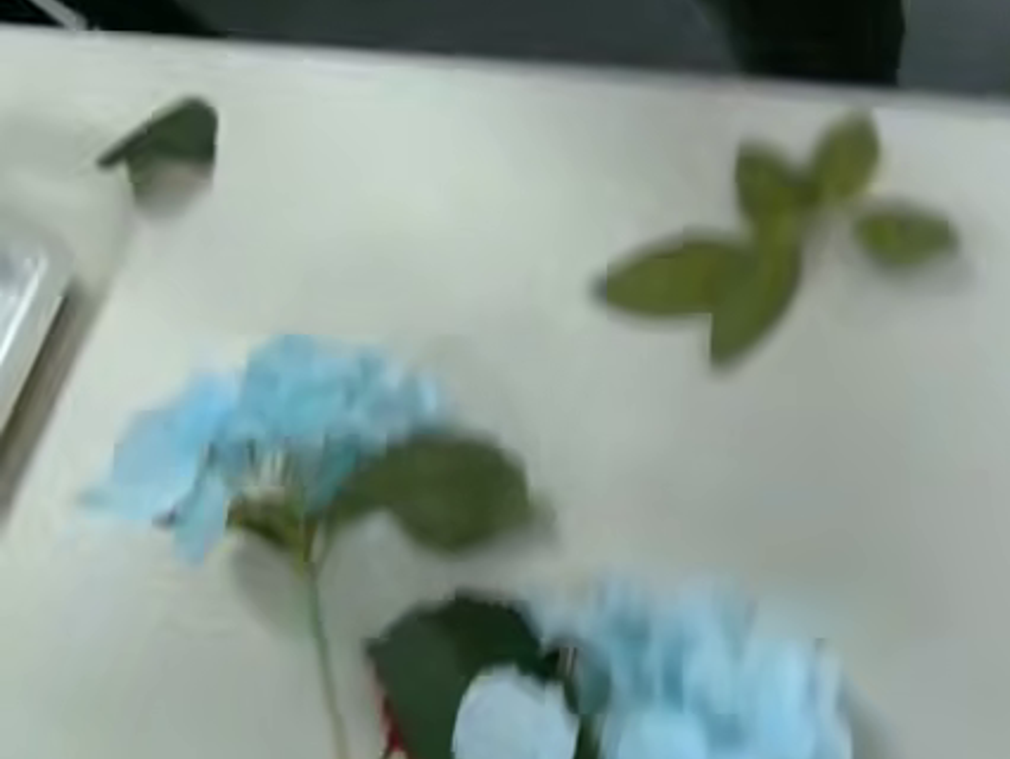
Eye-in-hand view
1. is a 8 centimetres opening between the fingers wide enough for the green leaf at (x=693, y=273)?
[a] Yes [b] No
[a]
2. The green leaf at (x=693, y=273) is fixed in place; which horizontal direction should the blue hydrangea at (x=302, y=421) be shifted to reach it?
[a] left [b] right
[b]
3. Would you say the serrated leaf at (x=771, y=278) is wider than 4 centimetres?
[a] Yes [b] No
[b]
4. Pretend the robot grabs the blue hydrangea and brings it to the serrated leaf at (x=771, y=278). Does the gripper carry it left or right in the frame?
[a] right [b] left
[a]
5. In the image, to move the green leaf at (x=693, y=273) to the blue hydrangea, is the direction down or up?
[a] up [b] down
[b]
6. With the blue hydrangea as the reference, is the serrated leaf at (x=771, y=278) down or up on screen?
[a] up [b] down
[a]
